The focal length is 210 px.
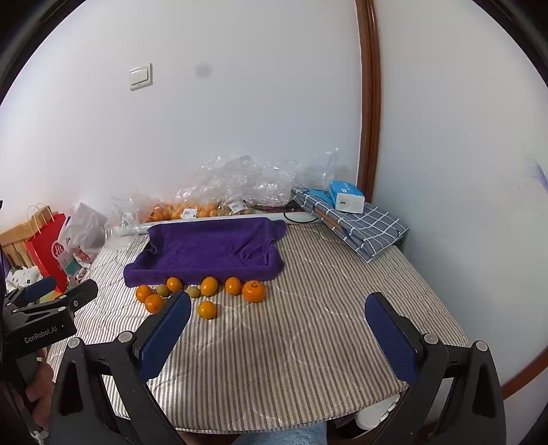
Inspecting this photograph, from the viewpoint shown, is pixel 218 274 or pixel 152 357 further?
pixel 218 274

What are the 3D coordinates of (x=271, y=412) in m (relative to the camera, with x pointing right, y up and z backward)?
(-0.008, -0.245, -0.211)

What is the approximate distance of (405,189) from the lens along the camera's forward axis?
0.571 m

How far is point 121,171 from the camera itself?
1.989ft

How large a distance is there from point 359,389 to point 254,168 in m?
0.659

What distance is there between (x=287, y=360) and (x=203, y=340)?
0.474ft

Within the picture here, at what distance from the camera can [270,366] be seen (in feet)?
0.906

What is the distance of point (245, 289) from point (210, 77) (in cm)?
64.1

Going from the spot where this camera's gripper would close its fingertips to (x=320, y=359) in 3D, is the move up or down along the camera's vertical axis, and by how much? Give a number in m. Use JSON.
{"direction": "down", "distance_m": 0.161}

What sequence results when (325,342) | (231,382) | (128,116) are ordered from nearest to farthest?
(231,382)
(325,342)
(128,116)

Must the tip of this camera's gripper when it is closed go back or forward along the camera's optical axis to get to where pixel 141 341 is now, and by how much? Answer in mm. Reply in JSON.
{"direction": "back", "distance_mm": 67}

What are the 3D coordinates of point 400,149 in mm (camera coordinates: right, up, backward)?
(391, 265, -553)

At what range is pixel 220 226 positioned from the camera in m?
0.577

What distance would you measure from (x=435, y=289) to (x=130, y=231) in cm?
93.3

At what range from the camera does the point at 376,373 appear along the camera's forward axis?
249mm

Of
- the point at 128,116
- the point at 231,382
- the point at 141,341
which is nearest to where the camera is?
the point at 141,341

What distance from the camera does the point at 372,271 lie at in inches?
17.64

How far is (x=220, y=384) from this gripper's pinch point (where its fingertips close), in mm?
236

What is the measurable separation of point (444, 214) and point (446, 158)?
14.5 cm

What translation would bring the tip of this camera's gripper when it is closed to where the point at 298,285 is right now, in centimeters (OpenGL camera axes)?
(4.1, -7.2, -29.3)

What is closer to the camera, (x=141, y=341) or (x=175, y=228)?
(x=141, y=341)

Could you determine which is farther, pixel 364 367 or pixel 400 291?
pixel 400 291

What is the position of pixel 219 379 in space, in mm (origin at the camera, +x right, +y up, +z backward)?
(-87, -220, -252)

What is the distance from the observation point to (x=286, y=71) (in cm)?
54.8

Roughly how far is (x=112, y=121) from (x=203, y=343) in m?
0.776

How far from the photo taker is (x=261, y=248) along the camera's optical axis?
0.513 metres

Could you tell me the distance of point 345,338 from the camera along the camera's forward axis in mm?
312
